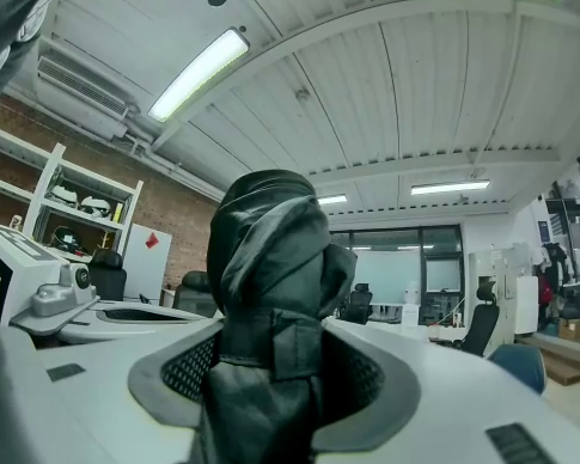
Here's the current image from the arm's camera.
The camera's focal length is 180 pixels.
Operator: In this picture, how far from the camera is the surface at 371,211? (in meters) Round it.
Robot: 4.19
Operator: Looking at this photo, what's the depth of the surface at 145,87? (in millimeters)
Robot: 1344
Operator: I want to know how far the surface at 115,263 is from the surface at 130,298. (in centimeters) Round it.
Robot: 50
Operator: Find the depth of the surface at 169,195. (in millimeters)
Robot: 2622
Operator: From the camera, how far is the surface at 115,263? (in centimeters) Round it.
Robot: 134
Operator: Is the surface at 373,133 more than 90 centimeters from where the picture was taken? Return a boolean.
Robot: true
